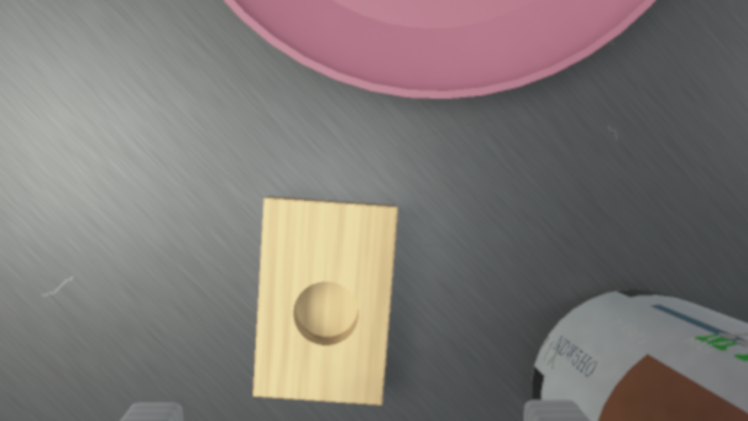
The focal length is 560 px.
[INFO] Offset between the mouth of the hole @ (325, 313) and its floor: 1.1 cm
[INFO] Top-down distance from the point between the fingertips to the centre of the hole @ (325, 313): 0.9 cm
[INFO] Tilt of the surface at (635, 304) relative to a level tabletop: 90 deg
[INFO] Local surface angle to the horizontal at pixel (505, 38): 21 deg
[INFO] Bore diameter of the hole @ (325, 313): 2.3 cm
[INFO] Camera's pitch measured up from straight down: 5 deg
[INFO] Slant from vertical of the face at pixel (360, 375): 90 deg
